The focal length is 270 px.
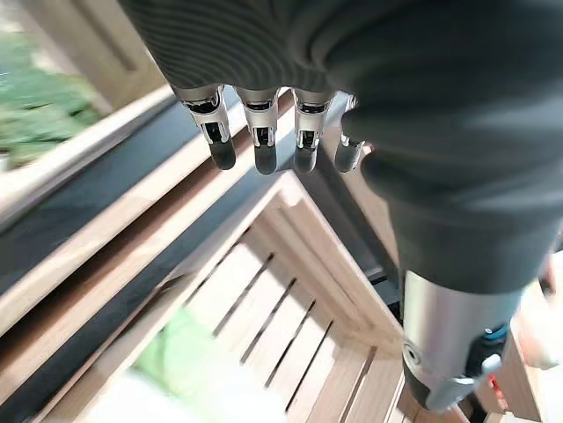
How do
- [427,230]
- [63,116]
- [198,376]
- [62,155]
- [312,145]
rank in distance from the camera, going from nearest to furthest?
[427,230] → [312,145] → [62,155] → [63,116] → [198,376]

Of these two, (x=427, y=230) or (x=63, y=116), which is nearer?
(x=427, y=230)

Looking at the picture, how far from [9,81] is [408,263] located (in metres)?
0.412

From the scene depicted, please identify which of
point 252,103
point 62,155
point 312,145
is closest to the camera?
point 252,103

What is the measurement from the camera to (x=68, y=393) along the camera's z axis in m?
0.236

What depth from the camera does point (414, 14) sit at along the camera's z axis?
0.041 meters

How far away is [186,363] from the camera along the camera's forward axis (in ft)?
1.269

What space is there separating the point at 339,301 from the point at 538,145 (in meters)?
0.558

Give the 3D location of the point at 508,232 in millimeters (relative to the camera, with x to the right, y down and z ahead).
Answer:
(42, 1, 53)

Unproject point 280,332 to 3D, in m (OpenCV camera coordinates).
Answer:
(-0.015, 0.204, 0.542)

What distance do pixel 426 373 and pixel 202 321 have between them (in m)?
0.411

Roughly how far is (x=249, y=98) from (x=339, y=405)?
1.895ft

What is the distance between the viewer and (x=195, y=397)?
38.7 cm

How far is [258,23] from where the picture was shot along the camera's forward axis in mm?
61

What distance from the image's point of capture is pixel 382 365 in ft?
1.788

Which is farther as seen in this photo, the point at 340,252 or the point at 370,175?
the point at 340,252

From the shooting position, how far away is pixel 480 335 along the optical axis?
0.069m

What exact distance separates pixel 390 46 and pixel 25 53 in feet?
1.419

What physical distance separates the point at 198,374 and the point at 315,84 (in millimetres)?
426

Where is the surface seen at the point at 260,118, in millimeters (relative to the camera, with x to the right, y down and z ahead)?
(-14, -57, 141)

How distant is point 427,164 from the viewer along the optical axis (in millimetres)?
54

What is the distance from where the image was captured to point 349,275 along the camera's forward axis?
18.75 inches
